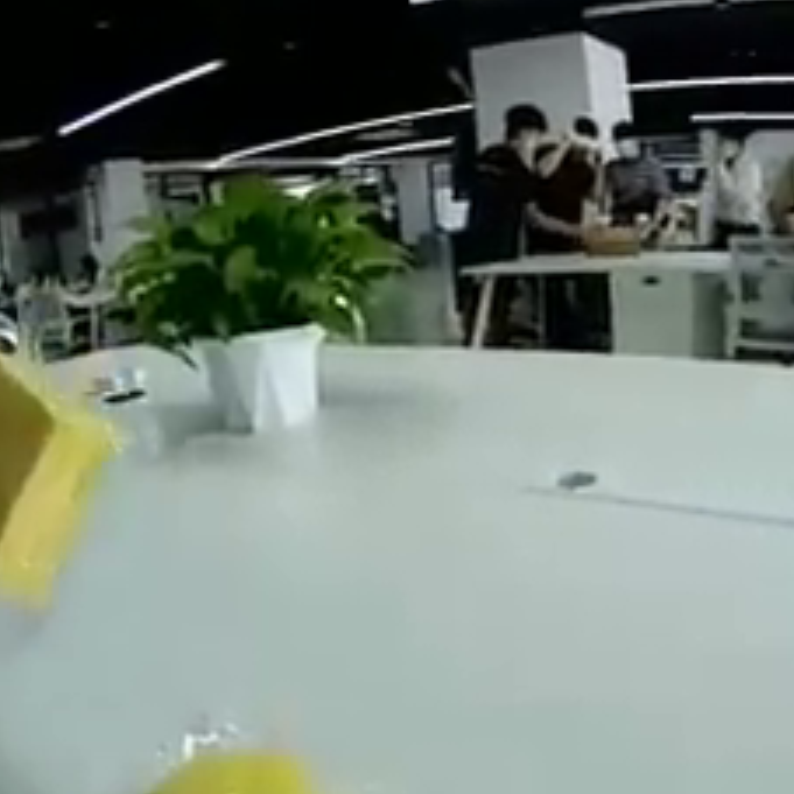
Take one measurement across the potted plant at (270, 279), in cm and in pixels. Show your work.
Real span ~ 28.8 cm
Edge pixels: (191, 355), (355, 198)
Span in the image = sqrt((355 - 191)**2 + (355 - 198)**2) = 227 px
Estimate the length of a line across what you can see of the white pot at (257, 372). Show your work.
Real span ~ 13.5 cm
Edge pixels: (215, 391), (318, 372)
Span in the image = sqrt((318 - 215)**2 + (391 - 372)**2) = 105 px
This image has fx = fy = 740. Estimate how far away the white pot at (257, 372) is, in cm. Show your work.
Depth = focal length * real span / span in the image = 740 * 13.5 / 105 = 95.1 cm
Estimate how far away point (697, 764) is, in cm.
30.4
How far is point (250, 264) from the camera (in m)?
0.799
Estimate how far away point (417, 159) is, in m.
5.854
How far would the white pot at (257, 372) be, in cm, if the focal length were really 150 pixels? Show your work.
Depth = focal length * real span / span in the image = 150 * 13.5 / 105 = 19.3 cm
